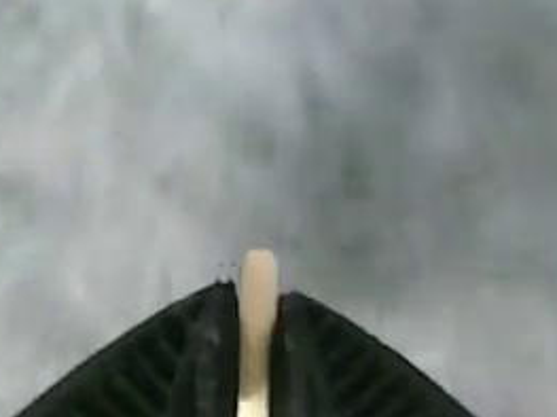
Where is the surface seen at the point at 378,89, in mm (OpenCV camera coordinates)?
(13, -15, 120)

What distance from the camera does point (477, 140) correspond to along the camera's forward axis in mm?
122

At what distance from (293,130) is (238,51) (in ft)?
0.041

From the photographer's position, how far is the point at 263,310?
0.132 m

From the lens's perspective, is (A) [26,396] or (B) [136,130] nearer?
(B) [136,130]

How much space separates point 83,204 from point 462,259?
52mm

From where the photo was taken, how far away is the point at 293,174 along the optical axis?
12.7cm

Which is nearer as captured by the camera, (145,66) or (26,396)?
(145,66)

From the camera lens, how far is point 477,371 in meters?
0.138

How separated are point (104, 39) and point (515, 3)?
5.1cm

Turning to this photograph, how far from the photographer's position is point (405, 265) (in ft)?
0.431

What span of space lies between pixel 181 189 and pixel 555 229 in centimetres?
5.1

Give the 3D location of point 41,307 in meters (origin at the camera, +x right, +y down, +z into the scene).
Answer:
(-0.034, 0.014, 0.139)

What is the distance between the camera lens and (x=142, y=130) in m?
0.125

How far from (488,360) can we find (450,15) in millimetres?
52

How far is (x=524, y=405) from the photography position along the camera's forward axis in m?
0.140

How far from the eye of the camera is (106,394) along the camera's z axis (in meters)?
0.106

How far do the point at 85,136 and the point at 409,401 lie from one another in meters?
0.054

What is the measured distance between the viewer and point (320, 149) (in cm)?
12.4

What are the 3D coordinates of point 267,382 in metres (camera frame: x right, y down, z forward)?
(-0.001, 0.023, 0.129)
